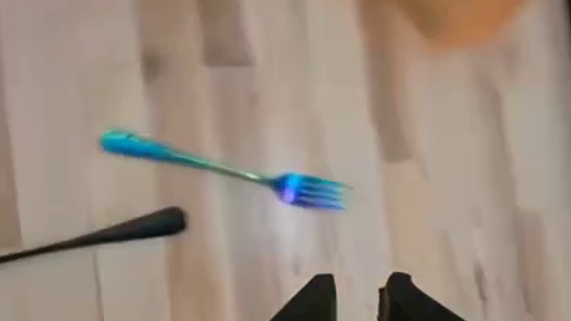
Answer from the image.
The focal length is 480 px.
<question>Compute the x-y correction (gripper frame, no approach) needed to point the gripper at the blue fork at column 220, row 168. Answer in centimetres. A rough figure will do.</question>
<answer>8 centimeters left, 4 centimeters down</answer>
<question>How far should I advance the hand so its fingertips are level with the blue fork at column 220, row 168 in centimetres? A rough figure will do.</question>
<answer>Around 25 centimeters</answer>
